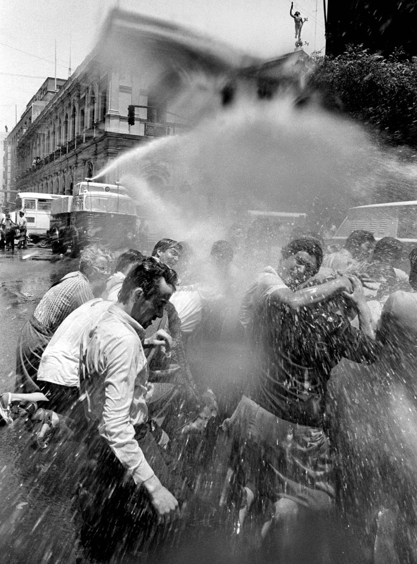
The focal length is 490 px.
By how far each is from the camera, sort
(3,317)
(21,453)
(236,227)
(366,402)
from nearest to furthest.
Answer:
1. (366,402)
2. (21,453)
3. (236,227)
4. (3,317)

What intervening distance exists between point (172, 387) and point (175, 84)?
27.9m

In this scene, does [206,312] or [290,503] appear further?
[206,312]

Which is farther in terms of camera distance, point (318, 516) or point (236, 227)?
point (236, 227)

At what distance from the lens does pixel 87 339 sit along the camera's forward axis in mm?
2105

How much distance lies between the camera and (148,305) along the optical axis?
7.11 ft

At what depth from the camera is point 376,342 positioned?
2.46 metres

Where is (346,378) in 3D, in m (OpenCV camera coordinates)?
(0.80, 0.56, 2.85)

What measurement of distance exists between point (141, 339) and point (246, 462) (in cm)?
85

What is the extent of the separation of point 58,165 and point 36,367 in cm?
4420

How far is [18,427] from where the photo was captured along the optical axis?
3.82m

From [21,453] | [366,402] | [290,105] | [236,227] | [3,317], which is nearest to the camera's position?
[366,402]

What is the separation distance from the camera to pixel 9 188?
78750 millimetres

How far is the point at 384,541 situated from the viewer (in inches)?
87.8

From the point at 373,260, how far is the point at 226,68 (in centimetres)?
2157

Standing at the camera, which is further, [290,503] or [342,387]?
[342,387]

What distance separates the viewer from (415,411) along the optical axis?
239cm

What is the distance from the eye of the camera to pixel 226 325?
3.47 meters

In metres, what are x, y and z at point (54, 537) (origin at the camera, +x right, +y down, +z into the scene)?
(-0.81, 1.35, 2.59)

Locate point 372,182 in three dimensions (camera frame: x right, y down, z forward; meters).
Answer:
(6.74, -4.09, 20.20)

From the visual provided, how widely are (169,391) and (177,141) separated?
31.0m

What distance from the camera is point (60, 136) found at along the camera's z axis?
148ft

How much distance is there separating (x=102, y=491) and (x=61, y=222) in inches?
774
